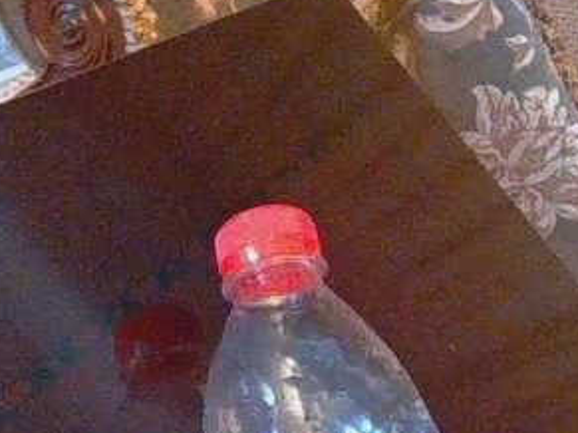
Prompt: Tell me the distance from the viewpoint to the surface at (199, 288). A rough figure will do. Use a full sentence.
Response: The surface at (199, 288) sits 276 mm from the camera.

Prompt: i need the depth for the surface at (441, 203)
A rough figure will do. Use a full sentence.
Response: The camera sees the surface at (441, 203) at a depth of 420 mm.

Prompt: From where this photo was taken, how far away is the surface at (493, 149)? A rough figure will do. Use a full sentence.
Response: Looking through the camera, the surface at (493, 149) is about 1332 mm away.

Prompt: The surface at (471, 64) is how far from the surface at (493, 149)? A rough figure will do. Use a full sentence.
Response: The straight-line distance between the surface at (493, 149) and the surface at (471, 64) is 145 mm.

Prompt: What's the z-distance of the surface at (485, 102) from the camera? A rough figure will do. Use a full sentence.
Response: Measured from the camera, the surface at (485, 102) is 1319 mm away.

